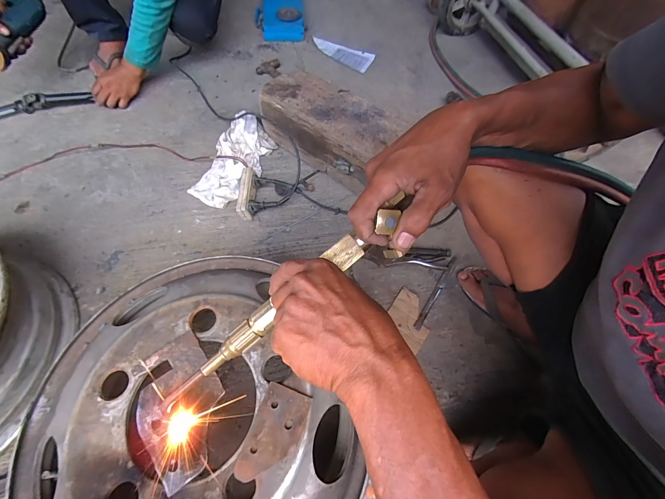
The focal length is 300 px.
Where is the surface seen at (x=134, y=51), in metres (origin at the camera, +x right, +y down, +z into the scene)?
(-0.577, -0.579, 0.867)

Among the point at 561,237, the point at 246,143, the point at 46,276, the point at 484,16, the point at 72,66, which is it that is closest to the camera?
the point at 561,237

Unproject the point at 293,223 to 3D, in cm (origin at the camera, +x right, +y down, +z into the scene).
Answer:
(-9.7, -6.5, 74.1)

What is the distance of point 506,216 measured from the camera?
1.285ft

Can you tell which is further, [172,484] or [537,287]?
[537,287]

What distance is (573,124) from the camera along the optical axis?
1.036ft

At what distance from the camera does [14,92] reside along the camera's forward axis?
3.135 ft

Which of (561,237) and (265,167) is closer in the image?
(561,237)

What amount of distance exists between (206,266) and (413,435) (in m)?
0.416

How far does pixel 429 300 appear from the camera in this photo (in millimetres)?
652

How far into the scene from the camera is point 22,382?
50.3 centimetres

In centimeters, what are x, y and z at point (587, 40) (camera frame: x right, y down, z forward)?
(74.9, -61.6, 87.3)

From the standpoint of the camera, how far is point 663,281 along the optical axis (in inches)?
7.99

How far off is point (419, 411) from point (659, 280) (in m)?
0.192

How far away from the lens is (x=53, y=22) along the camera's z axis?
109.6 centimetres

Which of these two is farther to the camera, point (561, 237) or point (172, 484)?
point (561, 237)

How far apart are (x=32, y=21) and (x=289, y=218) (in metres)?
0.950

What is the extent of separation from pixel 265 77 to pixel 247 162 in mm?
416

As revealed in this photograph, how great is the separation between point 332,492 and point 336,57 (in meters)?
1.297

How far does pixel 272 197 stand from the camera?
78.5 centimetres

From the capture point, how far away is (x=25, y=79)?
3.231ft

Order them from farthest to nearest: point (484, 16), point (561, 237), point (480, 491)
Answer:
point (484, 16) > point (561, 237) > point (480, 491)

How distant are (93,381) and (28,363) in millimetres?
267
